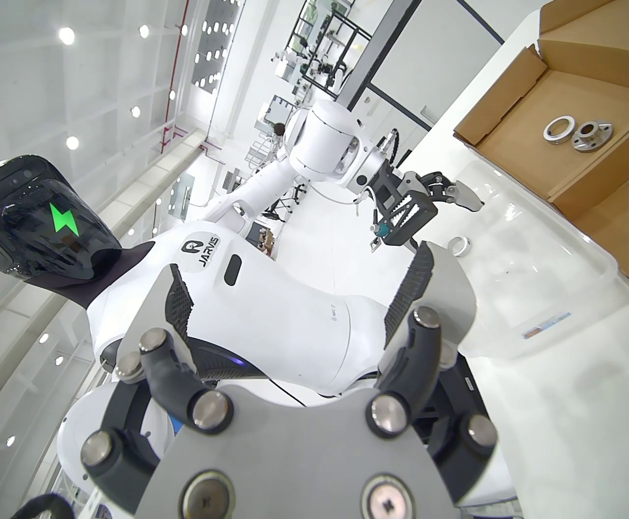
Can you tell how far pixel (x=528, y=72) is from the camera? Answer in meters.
Approx. 0.434m
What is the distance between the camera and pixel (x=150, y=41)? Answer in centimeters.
Approx. 352.0cm
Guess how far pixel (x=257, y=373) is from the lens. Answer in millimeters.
Approx. 407mm
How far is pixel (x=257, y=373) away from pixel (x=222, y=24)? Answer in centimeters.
Approx. 555.7cm
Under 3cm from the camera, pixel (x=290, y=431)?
No
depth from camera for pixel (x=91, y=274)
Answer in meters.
Approx. 0.394m
